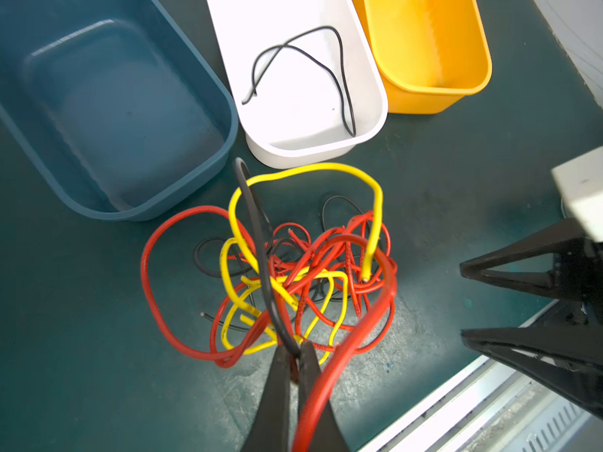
Q1. Identify whichever of the spot at pixel [476, 379] and the spot at pixel [23, 67] lies farther from the camera.
A1. the spot at pixel [476, 379]

Q2. Identify whichever of the spot at pixel [116, 246] and the spot at pixel [356, 186] lies farther from the camera.
A2. the spot at pixel [356, 186]

Q3. Identify whichever of the spot at pixel [435, 251] and the spot at pixel [499, 136] lies farther from the camera.
A3. the spot at pixel [499, 136]

Q4. The spot at pixel [23, 67] is how far from the spot at pixel [499, 136], in inches?
A4. 24.2 inches

Q5. How far away from the viewer does the spot at pixel [125, 345] sit, in inches?
A5. 9.5 inches

Q6. How much distance lies between the spot at pixel [116, 246] and the spot at pixel [476, 379], point to point, in inches?
A6. 17.0 inches

